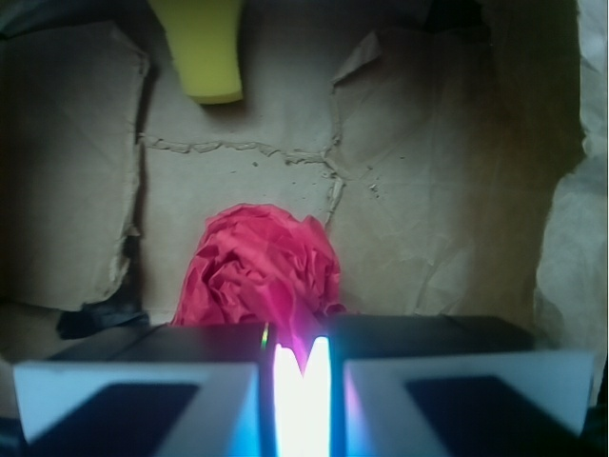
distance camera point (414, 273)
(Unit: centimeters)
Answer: about 16.8 centimeters
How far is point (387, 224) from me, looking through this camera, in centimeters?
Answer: about 16.7 centimeters
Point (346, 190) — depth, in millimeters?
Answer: about 166 millimeters
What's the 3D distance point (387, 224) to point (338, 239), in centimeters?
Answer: about 2.7 centimeters
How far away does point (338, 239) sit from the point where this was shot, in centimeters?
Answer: about 17.0 centimeters
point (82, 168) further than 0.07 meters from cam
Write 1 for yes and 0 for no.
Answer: 1
